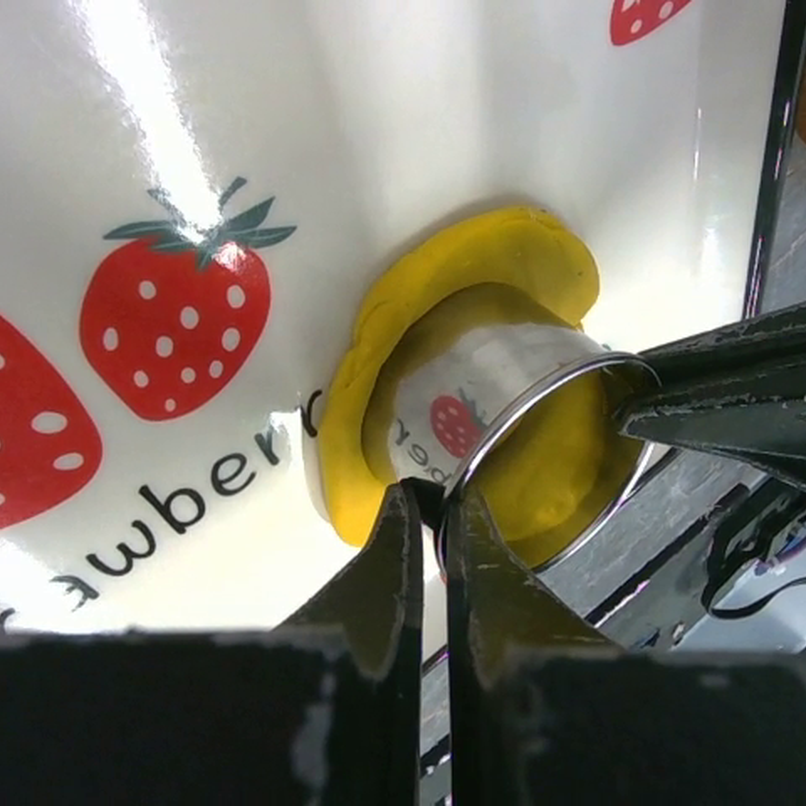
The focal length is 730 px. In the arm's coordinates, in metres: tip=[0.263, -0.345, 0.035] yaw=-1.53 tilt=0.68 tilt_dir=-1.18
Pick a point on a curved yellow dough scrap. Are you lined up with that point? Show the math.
Curved yellow dough scrap: at (512, 247)
Where the gripper would land if lowered straight down: (395, 455)
Offset right in the image ≈ 0.034 m
Offset up in the image ≈ 0.038 m
Image right, in the arm's axes = (cos(yaw), sin(yaw)) = (cos(-1.53), sin(-1.53)) = (0.041, -0.999)
Image up, in the arm's axes = (-sin(yaw), cos(yaw)) = (0.999, 0.041)
Move = offset right * image right + offset up * image up = 0.034 * (0.041, -0.999) + 0.038 * (0.999, 0.041) = (0.039, -0.032) m
Target = tip + move = (0.263, -0.345) + (0.039, -0.032) = (0.302, -0.377) m
Distance to move = sqrt(0.039^2 + (-0.032)^2) = 0.050 m
Lined up (within 0.02 m)? 0.050 >= 0.02, so no
